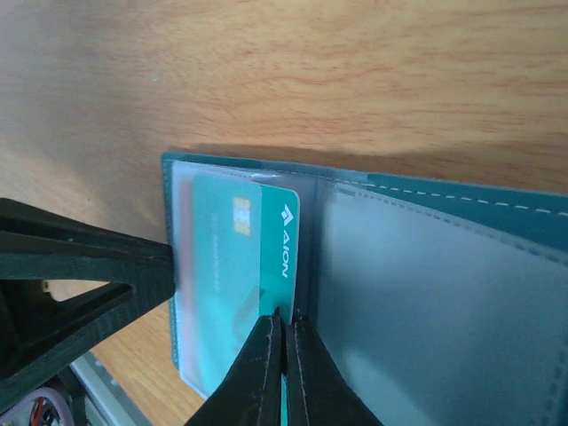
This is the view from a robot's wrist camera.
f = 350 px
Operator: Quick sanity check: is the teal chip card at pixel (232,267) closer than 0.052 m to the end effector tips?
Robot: Yep.
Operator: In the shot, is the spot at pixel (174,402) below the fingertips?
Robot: Yep.
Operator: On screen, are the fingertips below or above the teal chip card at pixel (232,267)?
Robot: Below.
